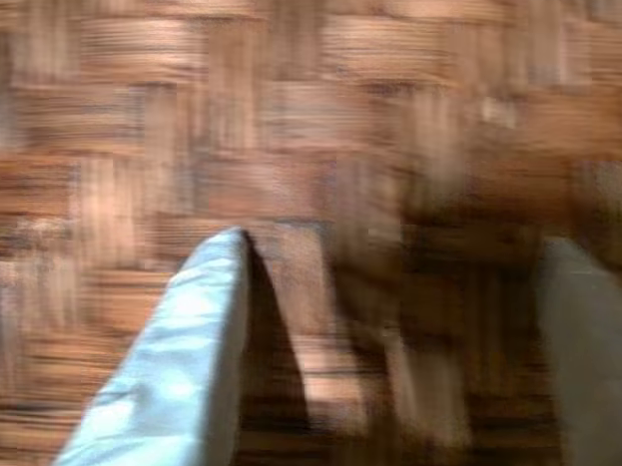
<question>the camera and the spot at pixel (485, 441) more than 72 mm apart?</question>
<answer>yes</answer>
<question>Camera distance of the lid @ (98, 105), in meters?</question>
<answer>0.146 m</answer>
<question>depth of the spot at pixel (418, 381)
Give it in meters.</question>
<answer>0.142 m</answer>
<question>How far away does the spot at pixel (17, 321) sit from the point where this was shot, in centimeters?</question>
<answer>14.9 cm</answer>
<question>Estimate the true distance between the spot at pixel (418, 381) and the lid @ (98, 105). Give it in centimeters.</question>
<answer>9.4 cm</answer>
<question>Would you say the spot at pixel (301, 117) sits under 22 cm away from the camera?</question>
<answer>yes</answer>
